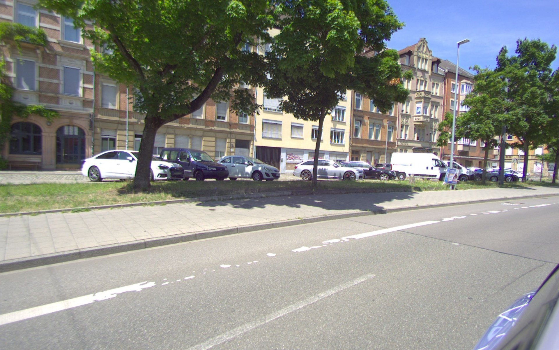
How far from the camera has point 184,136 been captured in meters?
26.1

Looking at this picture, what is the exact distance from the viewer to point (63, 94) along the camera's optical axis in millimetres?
21249

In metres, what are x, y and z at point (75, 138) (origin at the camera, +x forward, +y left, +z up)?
(23.30, 16.17, 2.56)

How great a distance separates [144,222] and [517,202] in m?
15.6

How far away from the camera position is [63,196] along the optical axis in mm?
7988

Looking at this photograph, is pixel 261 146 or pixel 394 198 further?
pixel 261 146

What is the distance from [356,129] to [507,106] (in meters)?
18.5

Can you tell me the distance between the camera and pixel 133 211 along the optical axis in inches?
286

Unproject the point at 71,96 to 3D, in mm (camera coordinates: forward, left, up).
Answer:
(21372, 15103, 5363)

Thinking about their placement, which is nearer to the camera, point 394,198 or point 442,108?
point 394,198

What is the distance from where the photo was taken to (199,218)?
23.0 ft

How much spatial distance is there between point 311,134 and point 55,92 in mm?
26582

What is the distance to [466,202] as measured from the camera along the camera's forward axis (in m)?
13.1

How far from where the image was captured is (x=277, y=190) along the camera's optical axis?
11.6 meters

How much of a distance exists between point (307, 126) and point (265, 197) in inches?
932

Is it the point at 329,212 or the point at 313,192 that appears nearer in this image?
the point at 329,212

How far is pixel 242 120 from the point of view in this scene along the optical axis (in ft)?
95.6

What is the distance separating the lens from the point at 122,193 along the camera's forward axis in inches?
343

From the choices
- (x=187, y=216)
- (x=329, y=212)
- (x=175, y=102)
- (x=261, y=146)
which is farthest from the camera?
(x=261, y=146)

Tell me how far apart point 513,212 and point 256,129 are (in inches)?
898

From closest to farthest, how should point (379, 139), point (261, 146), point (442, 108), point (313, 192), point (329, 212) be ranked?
point (329, 212)
point (313, 192)
point (261, 146)
point (379, 139)
point (442, 108)

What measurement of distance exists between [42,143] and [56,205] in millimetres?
17912

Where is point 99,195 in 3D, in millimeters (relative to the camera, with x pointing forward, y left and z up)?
(8423, 5145, -662)
